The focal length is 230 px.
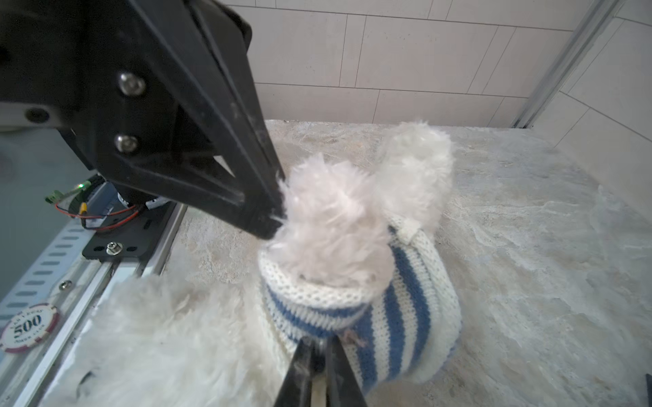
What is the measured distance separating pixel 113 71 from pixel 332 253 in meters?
0.086

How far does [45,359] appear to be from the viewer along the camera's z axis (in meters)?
0.200

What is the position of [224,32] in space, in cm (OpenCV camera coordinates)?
(-3.3, -6.5, 8.5)

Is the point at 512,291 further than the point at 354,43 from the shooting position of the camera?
No

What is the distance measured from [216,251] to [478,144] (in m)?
0.538

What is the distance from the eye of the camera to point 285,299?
7.5 cm

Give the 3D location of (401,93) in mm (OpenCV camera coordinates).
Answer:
(207, -279, 543)

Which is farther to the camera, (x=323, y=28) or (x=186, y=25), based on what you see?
(x=323, y=28)

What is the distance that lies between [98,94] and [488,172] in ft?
1.718

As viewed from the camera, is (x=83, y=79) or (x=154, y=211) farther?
(x=154, y=211)

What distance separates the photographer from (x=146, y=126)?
0.273 ft

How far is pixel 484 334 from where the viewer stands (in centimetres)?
23.7

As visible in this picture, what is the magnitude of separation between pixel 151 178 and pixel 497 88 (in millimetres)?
724

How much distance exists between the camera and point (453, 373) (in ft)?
0.697

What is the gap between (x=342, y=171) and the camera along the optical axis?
7.8cm

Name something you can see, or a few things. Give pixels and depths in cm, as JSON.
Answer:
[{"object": "striped shirt", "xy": [406, 299], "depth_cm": 10.8}, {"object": "paw", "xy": [331, 226], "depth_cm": 7.1}]

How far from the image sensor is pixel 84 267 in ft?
0.837

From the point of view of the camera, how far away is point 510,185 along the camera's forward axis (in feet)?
1.315
